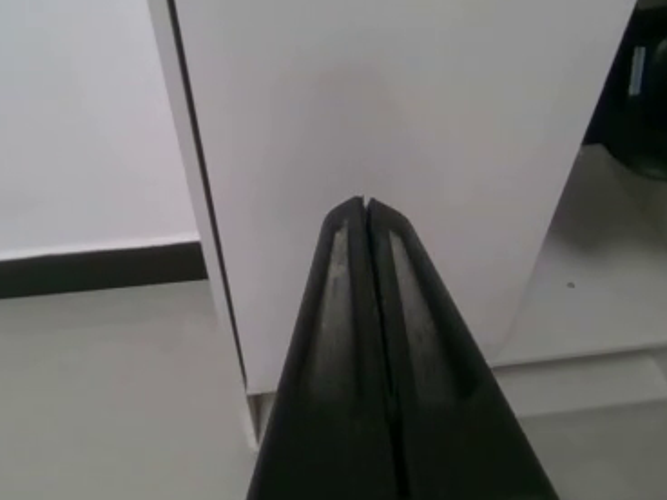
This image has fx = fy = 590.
Q: Give the range difference of the spot at (x=385, y=144) relative to the spot at (x=200, y=8).
(a) 18.6 centimeters
(b) 11.4 centimeters
(c) 4.3 centimeters
(d) 7.0 centimeters
A: (d)
Q: Could you tell me how far apart the spot at (x=330, y=46) and the spot at (x=42, y=326) really are?
(a) 54.1 centimeters
(b) 30.9 centimeters
A: (a)
Q: In this image, which is closer: the spot at (x=492, y=138) or the spot at (x=468, y=254)?
(a) the spot at (x=468, y=254)
(b) the spot at (x=492, y=138)
A: (b)
Q: Is the spot at (x=42, y=326) in excess of 100 centimeters from the lens?
(a) No
(b) Yes
A: (a)
Q: From where the camera is, is the spot at (x=330, y=46) the more distant one compared to the spot at (x=87, y=75)?
(a) No
(b) Yes
A: (a)
